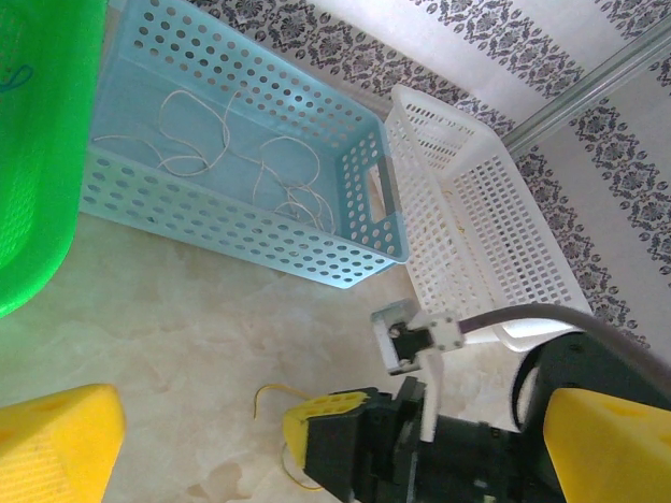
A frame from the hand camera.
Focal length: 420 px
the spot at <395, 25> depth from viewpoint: 21.6 inches
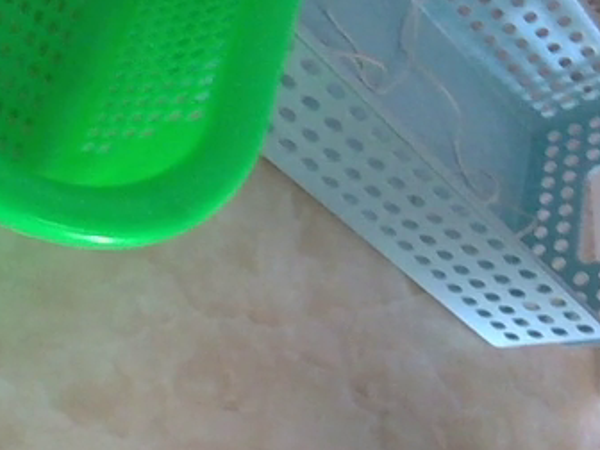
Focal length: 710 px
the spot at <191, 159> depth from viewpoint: 8.4 inches
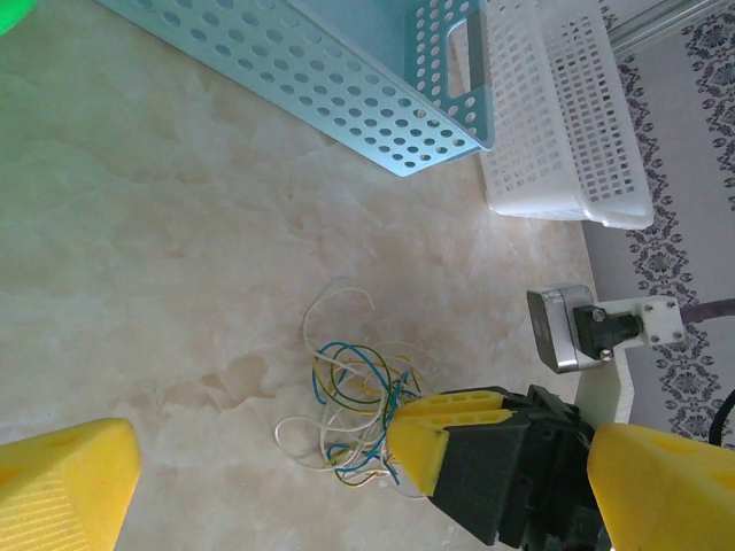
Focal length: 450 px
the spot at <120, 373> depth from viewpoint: 8.2 inches
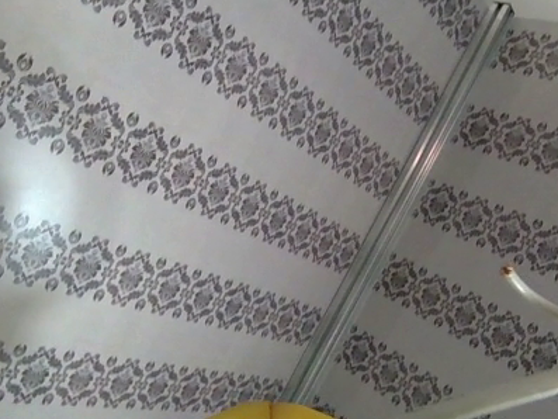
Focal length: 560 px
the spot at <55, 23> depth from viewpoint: 19.0 inches
